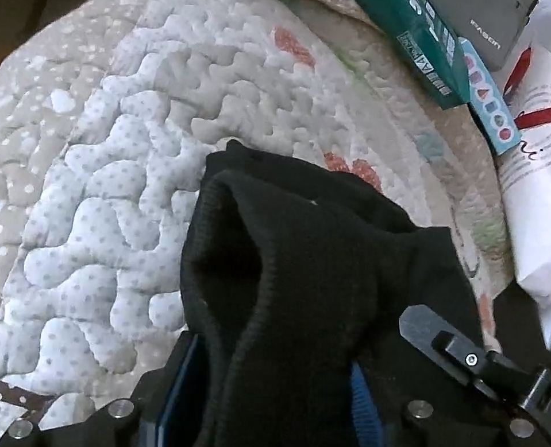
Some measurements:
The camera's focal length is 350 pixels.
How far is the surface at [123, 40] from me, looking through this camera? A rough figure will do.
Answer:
Approx. 15 cm.
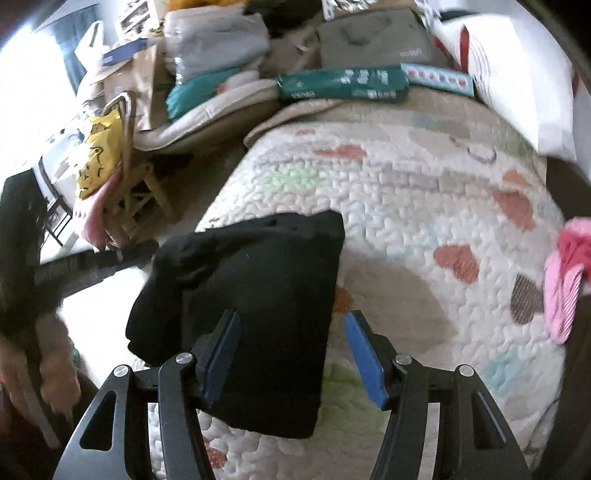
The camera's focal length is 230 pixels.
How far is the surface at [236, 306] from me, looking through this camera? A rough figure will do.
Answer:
Approx. 16 cm.
